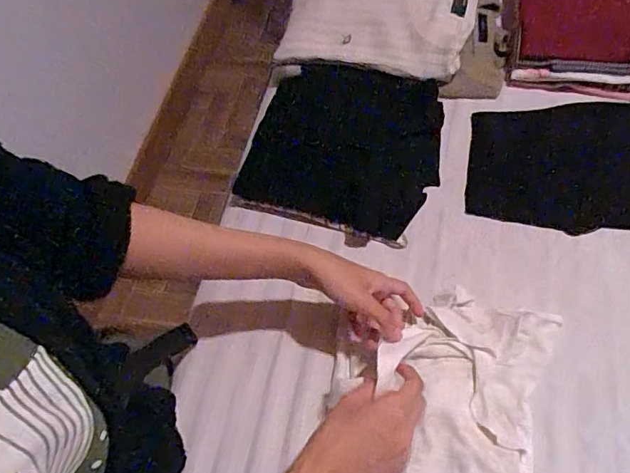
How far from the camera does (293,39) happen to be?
2.306 feet

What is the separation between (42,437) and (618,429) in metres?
0.499

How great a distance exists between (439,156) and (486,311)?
0.735ft

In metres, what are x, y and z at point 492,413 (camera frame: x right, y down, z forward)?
(0.175, 0.173, 0.467)

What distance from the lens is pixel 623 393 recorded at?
18.87 inches

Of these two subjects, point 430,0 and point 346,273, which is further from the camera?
point 430,0

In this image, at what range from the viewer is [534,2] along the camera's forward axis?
72.8 cm

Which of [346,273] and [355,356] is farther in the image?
[355,356]

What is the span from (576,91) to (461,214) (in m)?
0.257

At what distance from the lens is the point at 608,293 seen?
0.520 metres

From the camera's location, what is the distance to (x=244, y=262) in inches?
17.69

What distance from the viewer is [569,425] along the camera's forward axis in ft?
1.552

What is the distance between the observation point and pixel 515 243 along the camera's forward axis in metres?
0.561

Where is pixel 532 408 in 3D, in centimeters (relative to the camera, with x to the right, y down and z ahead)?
(21.8, 17.3, 47.3)

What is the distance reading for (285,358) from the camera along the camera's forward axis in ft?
1.811

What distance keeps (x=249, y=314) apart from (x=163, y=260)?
166mm

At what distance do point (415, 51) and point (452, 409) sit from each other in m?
0.464

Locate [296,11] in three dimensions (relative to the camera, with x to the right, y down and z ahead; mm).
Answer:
(-25, -327, 703)

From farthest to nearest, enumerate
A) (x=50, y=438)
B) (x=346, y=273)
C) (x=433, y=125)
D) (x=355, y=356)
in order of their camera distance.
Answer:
(x=433, y=125) → (x=355, y=356) → (x=346, y=273) → (x=50, y=438)

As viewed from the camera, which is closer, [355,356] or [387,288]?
[387,288]

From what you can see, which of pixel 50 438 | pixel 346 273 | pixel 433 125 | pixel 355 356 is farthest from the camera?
pixel 433 125

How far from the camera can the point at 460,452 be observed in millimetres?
450

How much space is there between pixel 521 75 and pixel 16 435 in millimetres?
671
